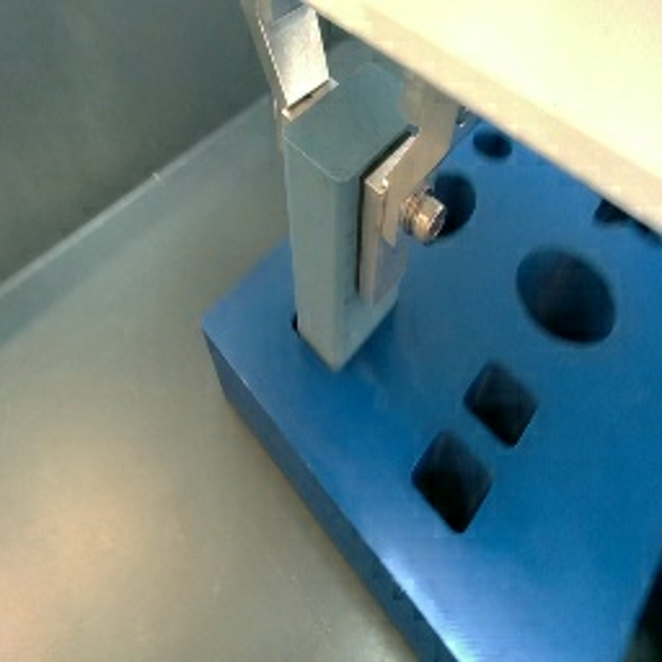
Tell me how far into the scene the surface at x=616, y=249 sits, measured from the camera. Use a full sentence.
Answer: From the lens, the surface at x=616, y=249 is about 191 mm away.
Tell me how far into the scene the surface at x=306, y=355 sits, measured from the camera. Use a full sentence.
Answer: From the lens, the surface at x=306, y=355 is about 169 mm away.
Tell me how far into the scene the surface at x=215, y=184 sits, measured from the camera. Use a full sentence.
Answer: From the lens, the surface at x=215, y=184 is about 291 mm away.
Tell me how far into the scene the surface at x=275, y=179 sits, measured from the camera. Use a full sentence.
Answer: From the lens, the surface at x=275, y=179 is about 292 mm away.
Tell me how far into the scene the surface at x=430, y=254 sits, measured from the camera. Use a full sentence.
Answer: From the lens, the surface at x=430, y=254 is about 191 mm away.
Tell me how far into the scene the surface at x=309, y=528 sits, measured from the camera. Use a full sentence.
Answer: From the lens, the surface at x=309, y=528 is about 185 mm away.
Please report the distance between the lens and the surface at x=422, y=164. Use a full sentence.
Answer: Judging by eye, the surface at x=422, y=164 is 105 mm from the camera.
